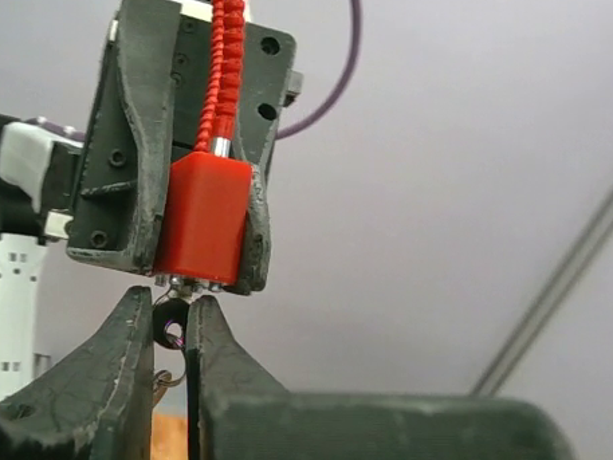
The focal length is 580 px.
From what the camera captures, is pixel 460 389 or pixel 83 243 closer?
pixel 83 243

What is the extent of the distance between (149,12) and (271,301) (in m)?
0.70

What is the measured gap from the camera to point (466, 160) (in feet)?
2.83

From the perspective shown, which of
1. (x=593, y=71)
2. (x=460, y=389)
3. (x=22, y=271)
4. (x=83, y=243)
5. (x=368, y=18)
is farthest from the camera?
(x=460, y=389)

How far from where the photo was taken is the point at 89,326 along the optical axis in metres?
0.81

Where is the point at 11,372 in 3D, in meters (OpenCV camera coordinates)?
(-0.273, 0.133, 0.493)

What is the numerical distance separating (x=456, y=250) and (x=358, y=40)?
0.36 metres

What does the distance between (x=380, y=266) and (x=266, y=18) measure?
403mm

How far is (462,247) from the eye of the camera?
3.041 ft

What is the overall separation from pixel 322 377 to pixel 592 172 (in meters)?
0.51

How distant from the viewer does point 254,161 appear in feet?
0.58

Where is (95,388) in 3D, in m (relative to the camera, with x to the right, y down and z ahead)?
(-0.031, 0.023, 0.080)

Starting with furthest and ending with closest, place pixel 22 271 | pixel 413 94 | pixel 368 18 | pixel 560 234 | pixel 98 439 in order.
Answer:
1. pixel 560 234
2. pixel 413 94
3. pixel 368 18
4. pixel 22 271
5. pixel 98 439

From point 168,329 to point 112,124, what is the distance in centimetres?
8.4

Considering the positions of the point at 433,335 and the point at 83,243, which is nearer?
the point at 83,243

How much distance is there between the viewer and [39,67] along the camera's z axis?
64.1 cm

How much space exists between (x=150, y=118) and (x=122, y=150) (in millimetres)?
36

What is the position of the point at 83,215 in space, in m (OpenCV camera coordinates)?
(-0.078, -0.005, 0.191)

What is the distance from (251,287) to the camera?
0.14 m

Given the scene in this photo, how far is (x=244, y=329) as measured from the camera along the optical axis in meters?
0.88

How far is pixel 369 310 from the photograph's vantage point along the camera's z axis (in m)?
0.93

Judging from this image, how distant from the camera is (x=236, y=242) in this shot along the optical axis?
0.14 metres

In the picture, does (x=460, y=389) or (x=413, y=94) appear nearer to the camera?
(x=413, y=94)
